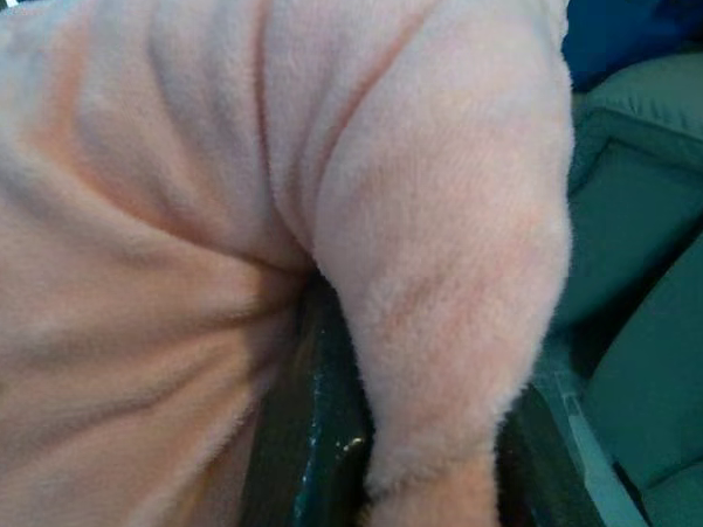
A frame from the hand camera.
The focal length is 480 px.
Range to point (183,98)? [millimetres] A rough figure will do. It's about 78 millimeters away.
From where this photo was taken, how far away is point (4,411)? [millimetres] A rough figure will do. Point (4,411) sits about 74 millimeters away.
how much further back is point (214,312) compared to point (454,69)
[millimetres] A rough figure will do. Point (214,312) is 21 millimeters farther back.
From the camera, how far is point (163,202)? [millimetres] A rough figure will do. Estimated at 81 millimeters.
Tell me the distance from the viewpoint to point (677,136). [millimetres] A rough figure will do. 572 millimeters or so.
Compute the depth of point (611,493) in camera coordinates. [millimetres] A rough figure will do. Roughly 836 millimeters from the viewpoint.
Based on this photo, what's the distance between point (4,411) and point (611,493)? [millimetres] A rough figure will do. I get 990 millimeters.
